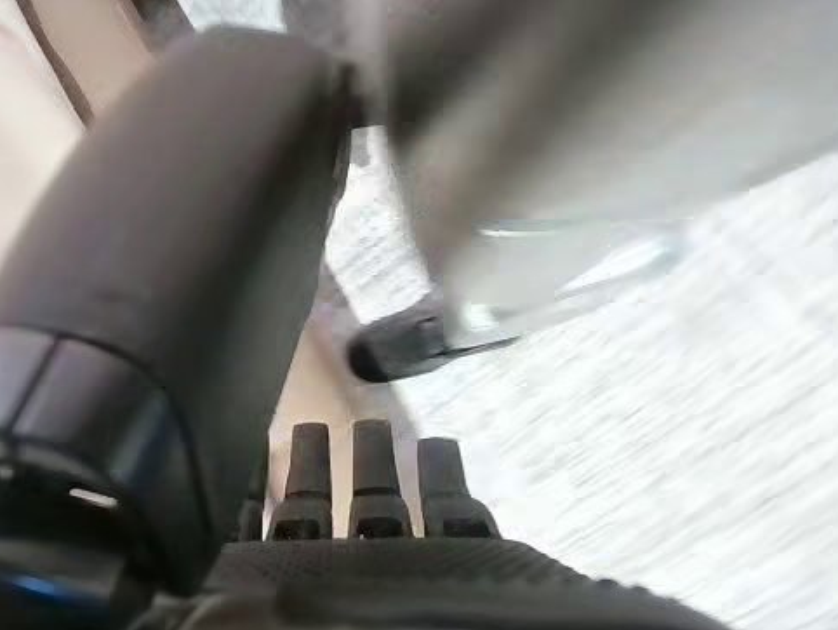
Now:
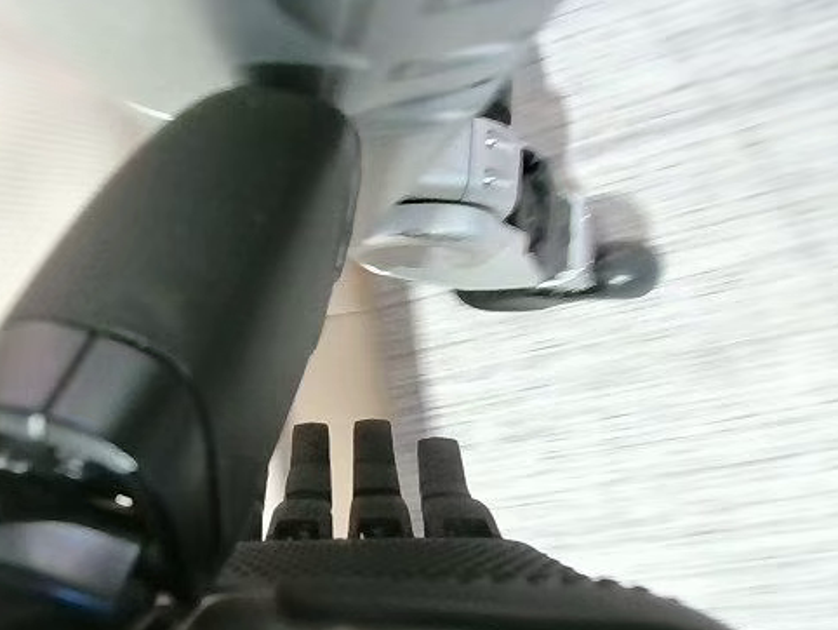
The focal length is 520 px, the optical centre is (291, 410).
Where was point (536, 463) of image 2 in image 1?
[578, 481]
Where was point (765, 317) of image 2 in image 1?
[718, 267]
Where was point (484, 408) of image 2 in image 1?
[503, 447]
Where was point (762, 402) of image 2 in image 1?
[757, 342]
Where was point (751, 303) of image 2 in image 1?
[699, 260]
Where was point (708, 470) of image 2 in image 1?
[742, 424]
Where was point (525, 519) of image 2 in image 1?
[595, 540]
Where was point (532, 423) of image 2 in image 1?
[556, 444]
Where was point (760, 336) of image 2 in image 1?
[723, 285]
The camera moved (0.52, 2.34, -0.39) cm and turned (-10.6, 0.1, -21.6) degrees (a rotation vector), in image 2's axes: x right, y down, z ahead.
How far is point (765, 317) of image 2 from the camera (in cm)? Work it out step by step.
Same point in image 1: (718, 267)
Lens distortion: small
Corrected for the turn = (718, 267) rotated by (10.6, -0.1, 21.6) degrees = (775, 339)
Disparity in y = 339 - 317 = 22 px
Pixels from centre = 339 - 410 = -71 px
Depth = (focal length * move down - pixels from centre * move ahead) / disparity = (520 * 2.34 - (-71) * (-0.39)) / 22 = (1216.8 - 27.69) / 22 = 1189.11 / 22 = 54.1 cm
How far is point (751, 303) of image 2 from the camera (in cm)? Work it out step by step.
Same point in image 1: (699, 260)
Lens distortion: small
Corrected for the turn = (699, 260) rotated by (10.6, -0.1, 21.6) degrees = (761, 325)
Disparity in y = 325 - 303 = 22 px
Pixels from centre = 325 - 410 = -85 px
Depth = (focal length * move down - pixels from centre * move ahead) / disparity = (520 * 2.34 - (-85) * (-0.39)) / 22 = (1216.8 - 33.15) / 22 = 1183.65 / 22 = 53.8 cm
